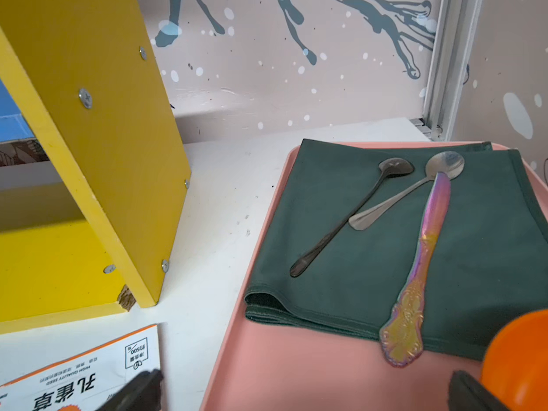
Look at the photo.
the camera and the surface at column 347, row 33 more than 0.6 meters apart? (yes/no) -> no
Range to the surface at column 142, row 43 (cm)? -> Roughly 28.9 centimeters.
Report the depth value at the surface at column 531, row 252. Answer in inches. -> That's 8.5 inches.
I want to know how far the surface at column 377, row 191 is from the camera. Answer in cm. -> I'd say 31.0 centimeters.
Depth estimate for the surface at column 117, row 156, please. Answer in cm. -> Looks like 21.1 centimeters.
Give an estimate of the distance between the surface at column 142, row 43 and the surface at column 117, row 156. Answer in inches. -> Around 5.3 inches, point to point.
